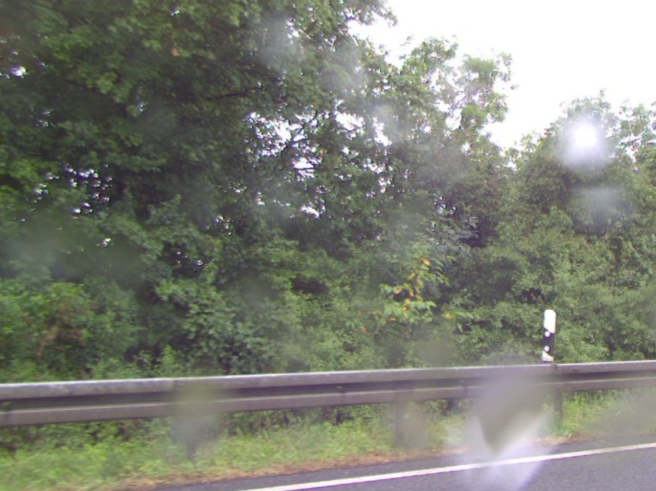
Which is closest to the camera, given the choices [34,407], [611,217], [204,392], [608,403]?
[34,407]

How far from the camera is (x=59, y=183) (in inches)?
370

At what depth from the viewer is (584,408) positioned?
8.61 metres

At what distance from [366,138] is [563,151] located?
362 centimetres

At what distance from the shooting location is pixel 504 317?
10358 millimetres

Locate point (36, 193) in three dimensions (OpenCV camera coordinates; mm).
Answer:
(-3585, -615, 9627)

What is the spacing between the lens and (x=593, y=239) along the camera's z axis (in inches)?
471

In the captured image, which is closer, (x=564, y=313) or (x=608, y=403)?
(x=608, y=403)

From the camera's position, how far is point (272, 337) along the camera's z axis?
9156 mm

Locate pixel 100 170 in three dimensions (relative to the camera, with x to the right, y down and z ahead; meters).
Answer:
(-2.90, -0.93, 9.89)

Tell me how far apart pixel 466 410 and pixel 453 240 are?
10.6ft

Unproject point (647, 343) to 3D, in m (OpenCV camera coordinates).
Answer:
(4.99, 1.46, 10.44)

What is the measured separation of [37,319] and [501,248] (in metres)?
6.24

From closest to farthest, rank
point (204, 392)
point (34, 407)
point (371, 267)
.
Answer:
1. point (34, 407)
2. point (204, 392)
3. point (371, 267)

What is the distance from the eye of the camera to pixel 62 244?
8476 mm

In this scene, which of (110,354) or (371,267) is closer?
(110,354)

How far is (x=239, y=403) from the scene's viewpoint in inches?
244

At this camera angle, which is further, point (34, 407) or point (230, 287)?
point (230, 287)

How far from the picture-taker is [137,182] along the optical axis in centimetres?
982

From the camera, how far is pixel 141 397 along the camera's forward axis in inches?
235

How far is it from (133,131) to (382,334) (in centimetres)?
411

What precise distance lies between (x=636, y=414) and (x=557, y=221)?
4.03m

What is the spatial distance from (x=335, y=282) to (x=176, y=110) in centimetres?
342
